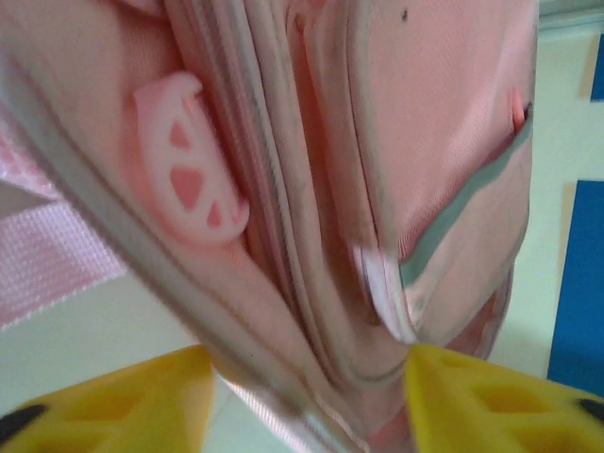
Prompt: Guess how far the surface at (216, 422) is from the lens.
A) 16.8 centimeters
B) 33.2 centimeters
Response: A) 16.8 centimeters

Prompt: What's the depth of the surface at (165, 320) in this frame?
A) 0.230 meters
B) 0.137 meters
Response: B) 0.137 meters

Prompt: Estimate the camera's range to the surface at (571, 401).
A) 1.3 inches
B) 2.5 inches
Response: B) 2.5 inches

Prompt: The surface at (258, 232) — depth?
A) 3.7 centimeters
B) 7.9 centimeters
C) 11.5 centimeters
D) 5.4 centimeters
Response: B) 7.9 centimeters

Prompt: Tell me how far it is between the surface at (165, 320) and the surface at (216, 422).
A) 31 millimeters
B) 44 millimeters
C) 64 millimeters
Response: C) 64 millimeters

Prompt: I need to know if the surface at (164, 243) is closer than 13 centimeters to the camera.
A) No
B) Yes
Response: B) Yes

